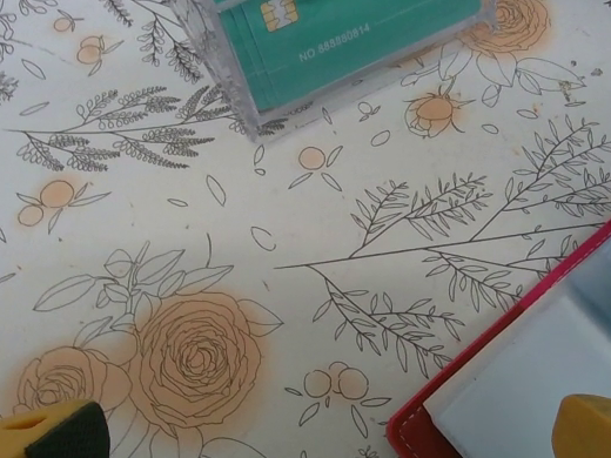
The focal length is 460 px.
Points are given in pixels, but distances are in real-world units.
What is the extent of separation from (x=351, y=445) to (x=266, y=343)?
3.9cm

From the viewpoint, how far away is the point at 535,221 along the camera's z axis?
0.502 feet

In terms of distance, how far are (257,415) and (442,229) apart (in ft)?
0.273

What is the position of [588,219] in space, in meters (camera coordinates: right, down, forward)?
(0.095, -0.003, 0.152)

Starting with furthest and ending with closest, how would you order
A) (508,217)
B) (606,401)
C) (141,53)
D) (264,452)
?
(141,53) → (508,217) → (264,452) → (606,401)

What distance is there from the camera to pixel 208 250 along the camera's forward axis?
154mm

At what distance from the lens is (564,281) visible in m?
0.141

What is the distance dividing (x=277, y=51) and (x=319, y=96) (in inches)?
0.92

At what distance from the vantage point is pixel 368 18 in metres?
0.157

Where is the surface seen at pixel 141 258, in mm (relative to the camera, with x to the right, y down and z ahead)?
(-54, 10, 154)

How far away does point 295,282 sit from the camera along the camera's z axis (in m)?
0.149

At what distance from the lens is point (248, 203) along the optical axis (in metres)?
0.160

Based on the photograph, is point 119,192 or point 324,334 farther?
point 119,192

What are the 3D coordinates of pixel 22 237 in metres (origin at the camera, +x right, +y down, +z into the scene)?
(-0.096, 0.003, 0.159)

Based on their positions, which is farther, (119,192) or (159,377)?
(119,192)

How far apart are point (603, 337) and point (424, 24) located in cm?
12.0

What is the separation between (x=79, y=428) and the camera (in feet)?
0.277

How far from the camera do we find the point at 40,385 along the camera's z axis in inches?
5.53

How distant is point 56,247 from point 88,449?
0.292 feet

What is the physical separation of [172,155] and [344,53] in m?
0.070

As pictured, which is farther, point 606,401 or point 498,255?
point 498,255

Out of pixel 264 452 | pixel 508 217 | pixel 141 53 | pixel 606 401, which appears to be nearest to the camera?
pixel 606 401

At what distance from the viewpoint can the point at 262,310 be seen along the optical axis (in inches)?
5.75
